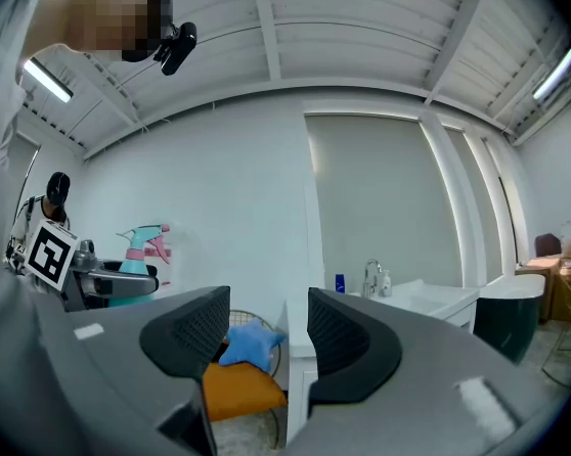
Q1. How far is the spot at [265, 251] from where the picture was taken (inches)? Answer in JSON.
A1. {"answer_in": 39.2}

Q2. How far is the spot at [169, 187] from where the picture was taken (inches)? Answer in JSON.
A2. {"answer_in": 44.6}

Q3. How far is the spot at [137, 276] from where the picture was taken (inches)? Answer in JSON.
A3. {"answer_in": 6.4}

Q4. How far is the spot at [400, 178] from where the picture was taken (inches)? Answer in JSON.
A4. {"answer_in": 47.0}

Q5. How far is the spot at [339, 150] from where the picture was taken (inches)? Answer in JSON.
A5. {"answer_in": 49.9}

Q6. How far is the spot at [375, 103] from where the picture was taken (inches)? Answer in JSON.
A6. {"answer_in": 47.6}

